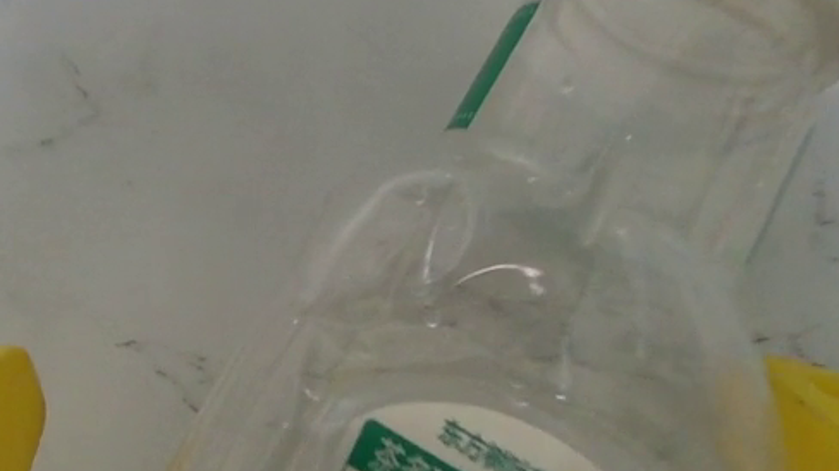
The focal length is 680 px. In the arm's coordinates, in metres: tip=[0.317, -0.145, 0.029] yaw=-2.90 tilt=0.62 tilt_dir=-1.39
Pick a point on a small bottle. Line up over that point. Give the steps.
Small bottle: pixel (537, 293)
Going straight down, the gripper lands at: (375, 387)
Gap right in the image ≈ 0.024 m
Gap up in the image ≈ 0.013 m
Image right, in the arm's axes = (cos(yaw), sin(yaw)) = (cos(-2.90), sin(-2.90)) = (-0.971, -0.239)
Image up, in the arm's axes = (-sin(yaw), cos(yaw)) = (0.239, -0.971)
Move = gap right * image right + gap up * image up = 0.024 * (-0.971, -0.239) + 0.013 * (0.239, -0.971) = (-0.020, -0.018) m
New position = tip + move = (0.317, -0.145) + (-0.020, -0.018) = (0.297, -0.163) m
Distance to move = sqrt((-0.020)^2 + (-0.018)^2) = 0.027 m
Lined up to begin with (within 0.02 m)? 0.027 >= 0.02, so no
